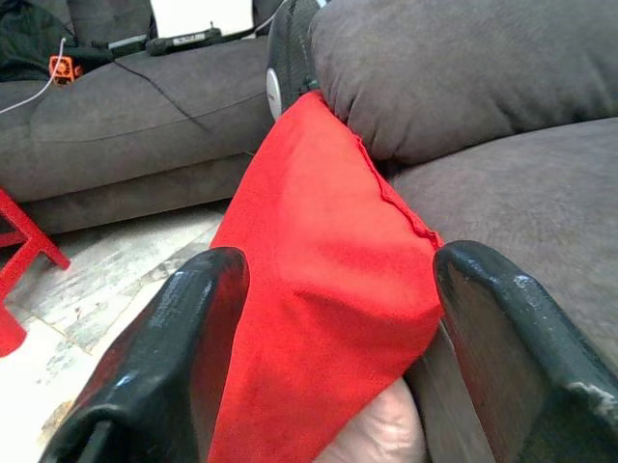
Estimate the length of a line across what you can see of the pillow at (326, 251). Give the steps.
Actual size ≈ 32.7 cm
Edges: (325, 444), (327, 106)
Size in the image = √((327 − 325)² + (444 − 106)²) = 338 px
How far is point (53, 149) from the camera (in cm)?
91.8
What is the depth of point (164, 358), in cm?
5.8
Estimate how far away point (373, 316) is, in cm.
23.5
